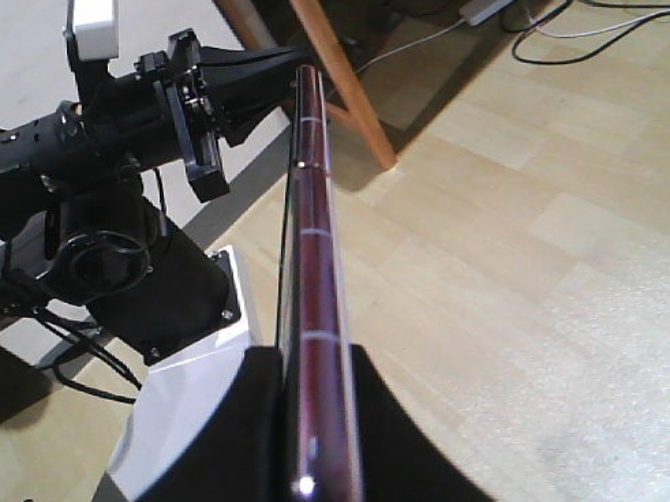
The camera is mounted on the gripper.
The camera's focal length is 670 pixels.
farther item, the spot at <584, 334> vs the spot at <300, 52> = spot at <584, 334>
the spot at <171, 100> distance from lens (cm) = 39
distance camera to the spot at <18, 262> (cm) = 43
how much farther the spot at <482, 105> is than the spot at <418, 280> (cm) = 23
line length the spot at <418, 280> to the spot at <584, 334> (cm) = 35
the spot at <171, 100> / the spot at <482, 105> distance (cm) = 138
